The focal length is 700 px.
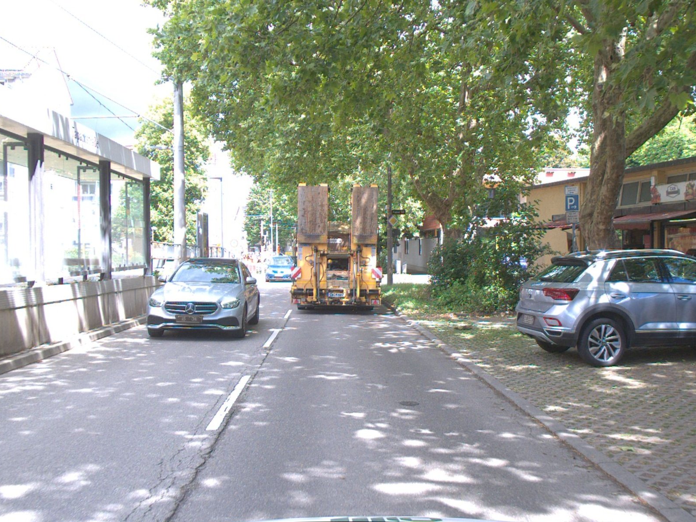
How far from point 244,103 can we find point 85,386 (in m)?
18.7

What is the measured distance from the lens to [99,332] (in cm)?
1335

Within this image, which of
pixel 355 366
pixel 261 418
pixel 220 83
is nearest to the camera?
pixel 261 418

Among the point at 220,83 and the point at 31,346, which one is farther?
the point at 31,346

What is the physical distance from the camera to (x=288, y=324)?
17.2 meters

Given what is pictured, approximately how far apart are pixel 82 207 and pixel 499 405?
30.6 feet

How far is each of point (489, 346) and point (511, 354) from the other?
1.16 meters

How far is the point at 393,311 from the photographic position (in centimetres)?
2140

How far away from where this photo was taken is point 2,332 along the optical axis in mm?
9734

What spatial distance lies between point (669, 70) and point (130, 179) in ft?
43.4

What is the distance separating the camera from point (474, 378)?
943 centimetres

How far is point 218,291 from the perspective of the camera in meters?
14.0

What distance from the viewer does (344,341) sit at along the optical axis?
538 inches

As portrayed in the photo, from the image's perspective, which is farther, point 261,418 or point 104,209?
point 104,209

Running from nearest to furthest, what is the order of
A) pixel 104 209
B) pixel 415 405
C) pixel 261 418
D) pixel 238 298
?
1. pixel 261 418
2. pixel 415 405
3. pixel 238 298
4. pixel 104 209

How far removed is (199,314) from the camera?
13.5 metres

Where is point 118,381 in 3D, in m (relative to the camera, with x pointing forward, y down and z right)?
(8.95, 1.46, -2.92)

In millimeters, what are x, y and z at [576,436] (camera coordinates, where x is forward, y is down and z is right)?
(6207, 1476, 2015)

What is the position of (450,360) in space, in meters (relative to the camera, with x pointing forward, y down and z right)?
(11.15, 1.51, 1.63)

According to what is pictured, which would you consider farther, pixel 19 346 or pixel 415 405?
pixel 19 346

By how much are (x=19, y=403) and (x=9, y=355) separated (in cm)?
275

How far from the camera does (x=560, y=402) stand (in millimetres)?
7776

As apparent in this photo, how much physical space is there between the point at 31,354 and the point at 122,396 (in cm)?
306
